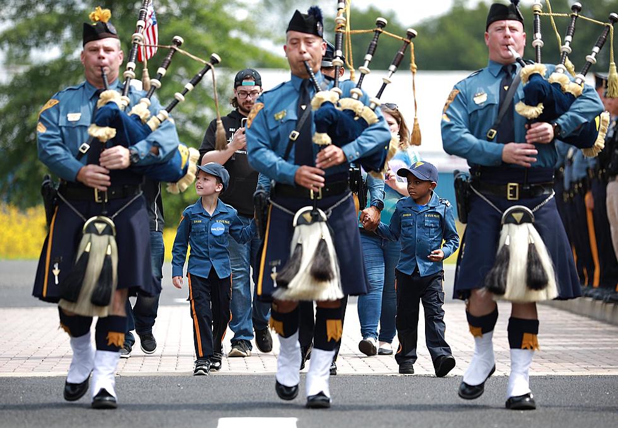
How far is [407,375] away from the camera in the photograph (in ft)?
55.3

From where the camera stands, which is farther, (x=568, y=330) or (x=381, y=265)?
(x=568, y=330)

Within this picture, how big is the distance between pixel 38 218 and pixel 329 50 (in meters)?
46.1

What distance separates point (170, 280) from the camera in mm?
39185

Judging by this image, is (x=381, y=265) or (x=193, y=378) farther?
(x=381, y=265)

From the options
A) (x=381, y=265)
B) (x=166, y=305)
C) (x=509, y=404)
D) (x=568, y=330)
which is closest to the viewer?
(x=509, y=404)

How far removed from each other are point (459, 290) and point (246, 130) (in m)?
1.58

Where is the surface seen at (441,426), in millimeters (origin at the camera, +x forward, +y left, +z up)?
(12329, -686, -1103)

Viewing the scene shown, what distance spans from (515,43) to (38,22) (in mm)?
56391

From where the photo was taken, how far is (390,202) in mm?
19726

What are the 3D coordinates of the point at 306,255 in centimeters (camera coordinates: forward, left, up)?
(1316, 1, -23)

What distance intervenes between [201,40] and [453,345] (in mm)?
48970

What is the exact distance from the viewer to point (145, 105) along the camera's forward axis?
541 inches

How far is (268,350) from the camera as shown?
20.0 metres

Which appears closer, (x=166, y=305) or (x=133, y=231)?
(x=133, y=231)

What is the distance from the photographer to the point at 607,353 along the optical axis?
19771 mm

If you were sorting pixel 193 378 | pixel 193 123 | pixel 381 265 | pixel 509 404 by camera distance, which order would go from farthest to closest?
pixel 193 123 → pixel 381 265 → pixel 193 378 → pixel 509 404

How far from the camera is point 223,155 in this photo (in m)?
19.2

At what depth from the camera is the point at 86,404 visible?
13.7 m

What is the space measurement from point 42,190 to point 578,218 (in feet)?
51.5

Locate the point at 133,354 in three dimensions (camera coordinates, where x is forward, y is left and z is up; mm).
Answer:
(19786, 1463, -1171)

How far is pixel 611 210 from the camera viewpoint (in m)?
24.2

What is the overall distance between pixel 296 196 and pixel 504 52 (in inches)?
60.8
